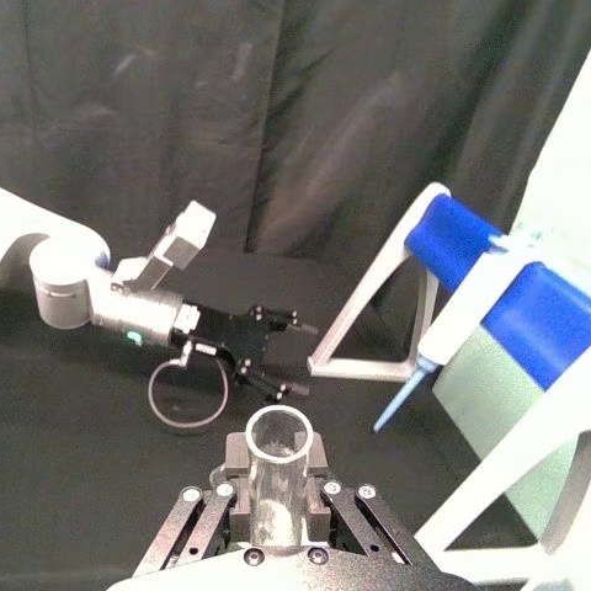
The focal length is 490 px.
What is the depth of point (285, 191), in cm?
90.8
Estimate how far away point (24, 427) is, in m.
0.494
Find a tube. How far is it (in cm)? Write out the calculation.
Location: (280, 520)
Endpoints: (249, 475), (307, 475)
Span in the image = 307 - 249 = 58 px
Physical span ≈ 1.9 cm
Depth = focal length * physical span / span in the image = 490 * 1.9 / 58 = 16.1 cm
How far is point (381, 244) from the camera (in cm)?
97.8
